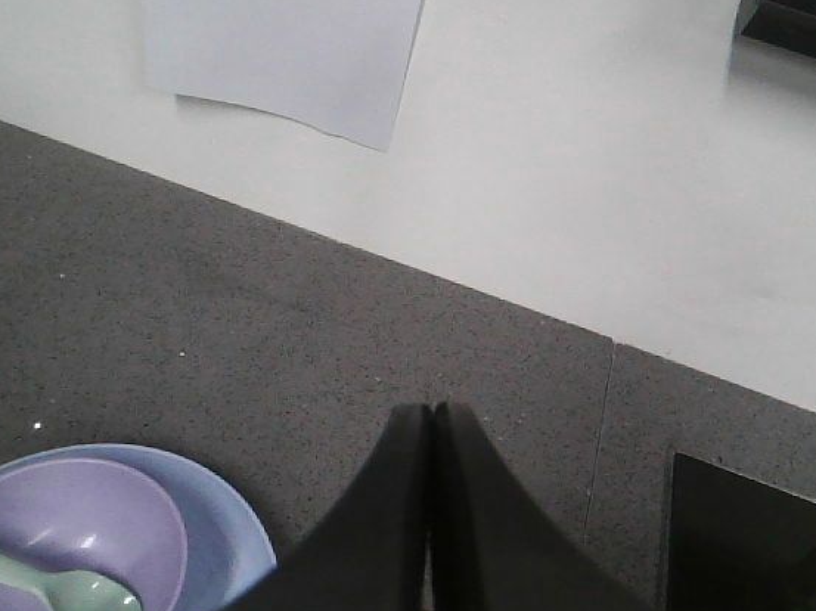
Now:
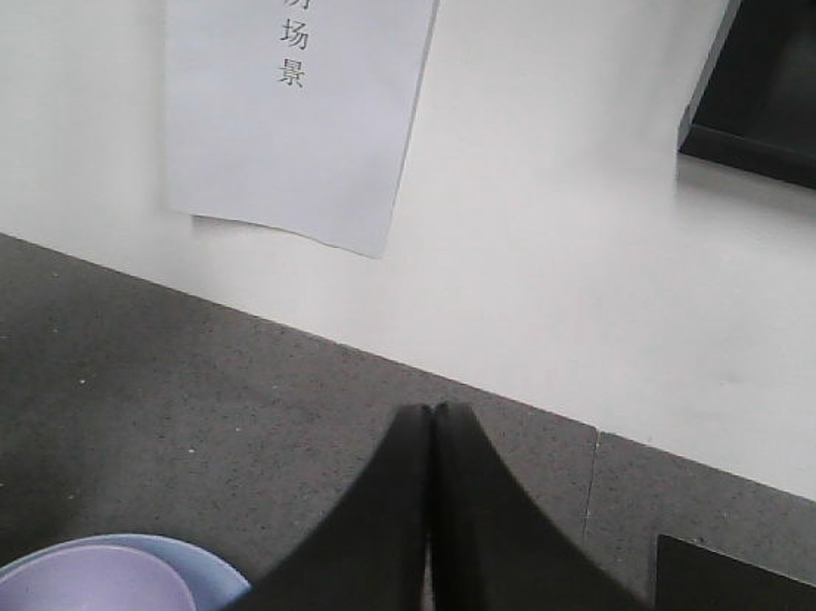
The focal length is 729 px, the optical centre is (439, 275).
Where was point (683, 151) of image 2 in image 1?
[748, 33]
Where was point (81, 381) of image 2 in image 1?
[61, 276]
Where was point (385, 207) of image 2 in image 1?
[394, 92]
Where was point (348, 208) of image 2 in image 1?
[352, 93]
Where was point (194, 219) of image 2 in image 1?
[178, 99]
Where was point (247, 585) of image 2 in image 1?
[241, 500]
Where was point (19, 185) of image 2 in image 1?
out of view
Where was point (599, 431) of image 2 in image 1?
[616, 343]
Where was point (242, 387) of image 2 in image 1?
[236, 287]
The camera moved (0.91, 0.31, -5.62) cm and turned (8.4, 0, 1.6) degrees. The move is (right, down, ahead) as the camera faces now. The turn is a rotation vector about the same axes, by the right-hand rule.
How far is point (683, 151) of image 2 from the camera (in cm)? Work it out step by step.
Match in image 1: (748, 33)
Lens distortion: small
Without the rotation = (748, 33) rotated by (-8.4, 0, -1.6) degrees = (731, 139)
Parallax in x = 731 − 683 = 48 px
Pixels from centre = 731 − 439 = 292 px
Depth = (focal length × move right − pixels from centre × move ahead) ÷ parallax = (729 × 0.91 − 292 × (-5.62)) ÷ 48 = (663.39 − (-1641.04)) ÷ 48 = 2304.43 ÷ 48 = 48.0 cm
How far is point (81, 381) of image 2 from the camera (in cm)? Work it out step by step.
Match in image 1: (61, 276)
Lens distortion: small
Without the rotation = (61, 276) rotated by (-8.4, 0, -1.6) degrees = (58, 394)
Parallax in x = 58 − 81 = -23 px
Pixels from centre = 58 − 439 = -381 px
Depth = (focal length × move right − pixels from centre × move ahead) ÷ parallax = (729 × 0.91 − (-381) × (-5.62)) ÷ (-23) = (663.39 − 2141.22) ÷ (-23) = -1477.83 ÷ (-23) = 64.3 cm
